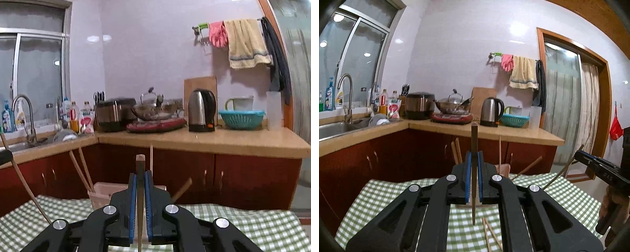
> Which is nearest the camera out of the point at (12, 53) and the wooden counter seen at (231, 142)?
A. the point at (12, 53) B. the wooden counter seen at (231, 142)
B
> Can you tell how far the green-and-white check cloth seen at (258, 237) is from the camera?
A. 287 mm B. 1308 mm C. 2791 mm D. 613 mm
A
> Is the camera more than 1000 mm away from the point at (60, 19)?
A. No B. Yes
B
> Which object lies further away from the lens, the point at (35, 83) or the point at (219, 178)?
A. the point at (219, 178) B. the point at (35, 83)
B
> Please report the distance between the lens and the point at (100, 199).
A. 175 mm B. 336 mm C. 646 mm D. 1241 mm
B
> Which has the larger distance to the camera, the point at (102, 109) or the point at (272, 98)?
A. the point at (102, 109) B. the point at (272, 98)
A
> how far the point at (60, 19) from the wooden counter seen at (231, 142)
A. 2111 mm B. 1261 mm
A
